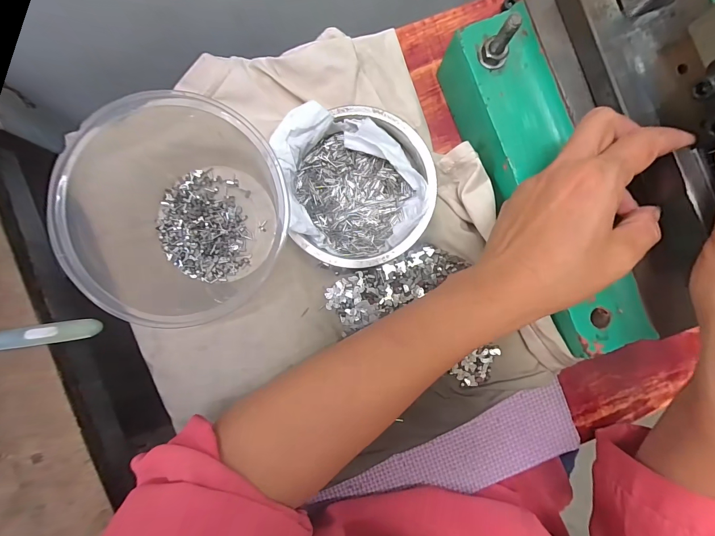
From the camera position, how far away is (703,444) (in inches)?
7.39

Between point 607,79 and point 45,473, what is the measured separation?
1.518ft

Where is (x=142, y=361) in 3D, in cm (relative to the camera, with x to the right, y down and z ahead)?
(-18.0, 7.8, 28.6)

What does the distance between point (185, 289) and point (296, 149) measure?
0.141 meters

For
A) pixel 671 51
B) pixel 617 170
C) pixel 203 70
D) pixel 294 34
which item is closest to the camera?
pixel 617 170

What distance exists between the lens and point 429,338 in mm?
174

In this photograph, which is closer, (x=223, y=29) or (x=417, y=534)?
(x=417, y=534)

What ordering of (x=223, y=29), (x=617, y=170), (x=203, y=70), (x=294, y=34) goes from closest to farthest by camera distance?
(x=617, y=170) < (x=203, y=70) < (x=223, y=29) < (x=294, y=34)

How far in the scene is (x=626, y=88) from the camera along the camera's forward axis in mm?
216

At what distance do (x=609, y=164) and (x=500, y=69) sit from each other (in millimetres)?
121

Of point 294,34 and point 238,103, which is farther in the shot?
point 294,34

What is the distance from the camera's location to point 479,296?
178 millimetres

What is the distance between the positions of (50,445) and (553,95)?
1.395 ft

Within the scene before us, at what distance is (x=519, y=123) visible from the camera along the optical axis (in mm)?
244

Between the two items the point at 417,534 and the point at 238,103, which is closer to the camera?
the point at 417,534

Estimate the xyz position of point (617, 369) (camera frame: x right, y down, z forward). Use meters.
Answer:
(0.229, 0.090, 0.301)

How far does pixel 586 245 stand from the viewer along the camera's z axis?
0.549 feet

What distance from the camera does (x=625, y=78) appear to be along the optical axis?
0.707ft

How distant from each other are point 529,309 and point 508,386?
14.1 centimetres

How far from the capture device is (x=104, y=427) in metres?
0.268

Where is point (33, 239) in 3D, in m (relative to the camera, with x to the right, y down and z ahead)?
(-0.254, -0.022, 0.268)

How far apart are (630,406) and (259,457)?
0.320 metres

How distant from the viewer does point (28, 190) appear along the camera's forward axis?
296 mm
